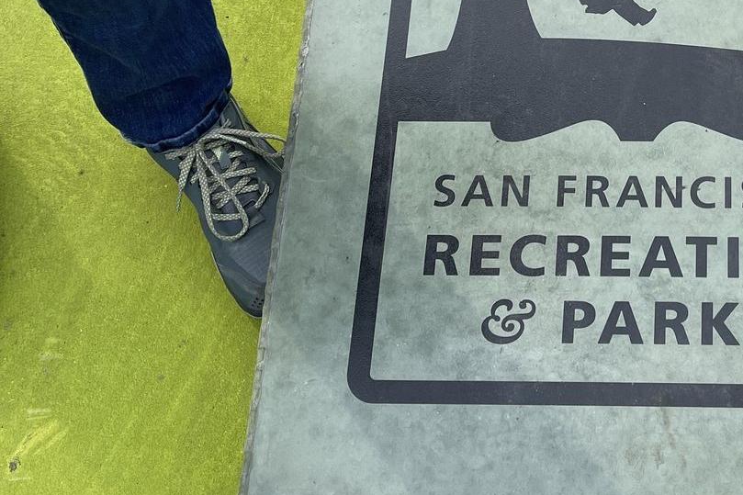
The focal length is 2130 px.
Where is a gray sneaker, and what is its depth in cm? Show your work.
Pixel: (231, 198)
Opposite edges: (226, 103), (253, 314)
Size in the image = √((253 - 226)² + (314 - 103)²) = 213 px
Real size ≈ 19.9 cm
Depth = focal length · real size / size in the image = 2130 · 19.9 / 213 = 199.0 cm
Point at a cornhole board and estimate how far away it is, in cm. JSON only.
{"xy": [643, 25], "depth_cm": 196.7}
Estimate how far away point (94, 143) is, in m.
2.113
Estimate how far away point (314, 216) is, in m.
1.906
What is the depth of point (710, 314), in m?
1.850
